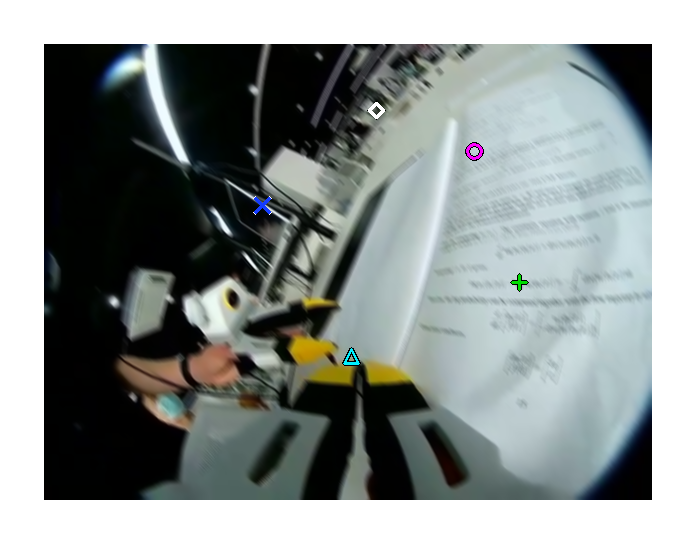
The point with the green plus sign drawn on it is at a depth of 2.4 inches.
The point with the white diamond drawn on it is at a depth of 149.9 inches.
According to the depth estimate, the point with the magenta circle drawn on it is 4.6 inches from the camera.
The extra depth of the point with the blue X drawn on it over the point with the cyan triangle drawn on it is 12.4 inches.
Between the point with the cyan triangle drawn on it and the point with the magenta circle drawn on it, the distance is 8.0 inches.
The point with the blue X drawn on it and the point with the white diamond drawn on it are 207.7 inches apart.
